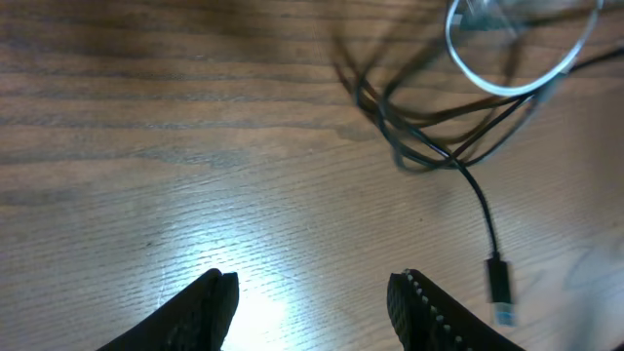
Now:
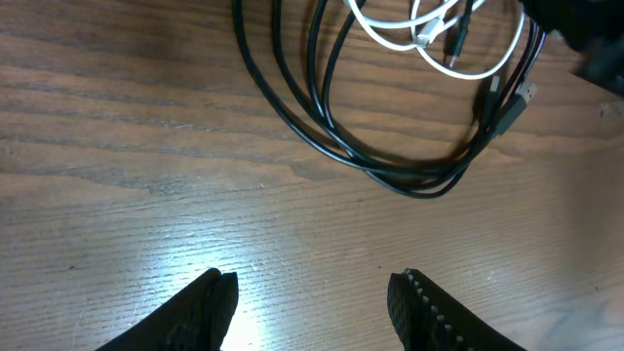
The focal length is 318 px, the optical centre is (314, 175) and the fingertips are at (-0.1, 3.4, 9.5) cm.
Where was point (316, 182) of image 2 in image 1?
[360, 143]
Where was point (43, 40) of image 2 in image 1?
[99, 25]
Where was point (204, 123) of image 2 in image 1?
[254, 94]
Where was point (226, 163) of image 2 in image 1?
[277, 132]
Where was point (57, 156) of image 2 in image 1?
[124, 139]
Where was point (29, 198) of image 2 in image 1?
[105, 182]
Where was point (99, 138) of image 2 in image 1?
[161, 119]
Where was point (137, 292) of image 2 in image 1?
[209, 263]
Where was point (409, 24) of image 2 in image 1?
out of view
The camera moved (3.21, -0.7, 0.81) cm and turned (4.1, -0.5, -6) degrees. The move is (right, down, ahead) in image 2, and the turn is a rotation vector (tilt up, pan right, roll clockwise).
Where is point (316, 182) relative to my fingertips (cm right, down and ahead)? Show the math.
In image 1: (360, 143)
Lens distortion: small
Without the rotation = (360, 143) rotated by (-4.1, 0.5, 6) degrees = (365, 171)
Shift in x = 365 - 316 = 49 px
Pixels from centre = 365 - 314 = 51 px
Depth = (focal length * move right - pixels from centre * move ahead) / shift = (318 * 3.21 - 51 * 0.81) / 49 = (1020.78 - 41.31) / 49 = 979.47 / 49 = 20.0 cm
Right of the camera = (x - centre x) * depth / focal length = (316 - 314) * 20.0 / 318 = 0.1 cm
Down from the camera = (y - centre y) * depth / focal length = (182 - 175) * 20.0 / 318 = 0.4 cm
Offset = (right, down, depth) - fingertips = (0.1, 0.4, 20.0) - (-0.1, 3.4, 9.5) = (0.2, -3.0, 10.5) cm
Is that point where the fingertips would close? no
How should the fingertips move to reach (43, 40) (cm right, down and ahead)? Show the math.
In image 1: (99, 25)
Lens distortion: small
Without the rotation = (99, 25) rotated by (-4.1, 0.5, 6) degrees = (125, 32)
Shift in x = 125 - 43 = 82 px
Pixels from centre = 125 - 314 = -189 px
Depth = (focal length * move right - pixels from centre * move ahead) / shift = (318 * 3.21 - (-189) * 0.81) / 82 = (1020.78 - (-153.09)) / 82 = 1173.87 / 82 = 14.3 cm
Right of the camera ≈ -12.4 cm
Down from the camera ≈ -6.2 cm
Offset = (right, down, depth) - fingertips = (-12.4, -6.2, 14.3) - (-0.1, 3.4, 9.5) = (-12.3, -9.6, 4.8) cm
Is that point where the fingertips would close? no
